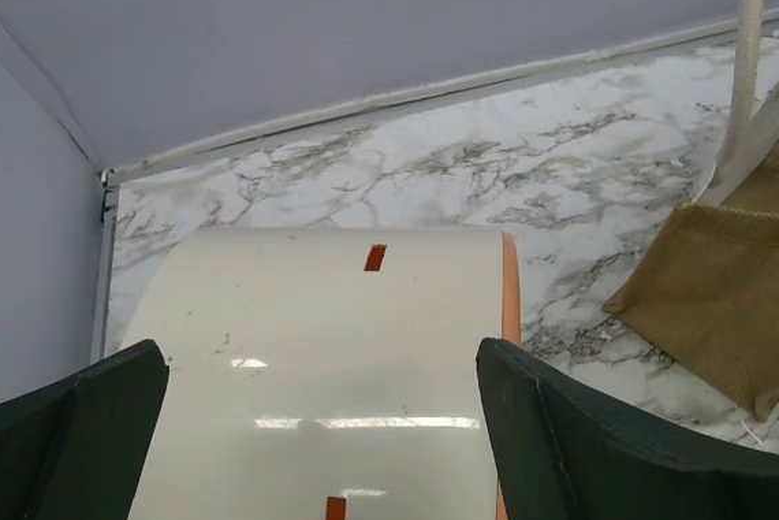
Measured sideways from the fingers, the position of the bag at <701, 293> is 10.6 inches to the right.
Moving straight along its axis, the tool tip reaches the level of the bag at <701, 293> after 6.3 inches.
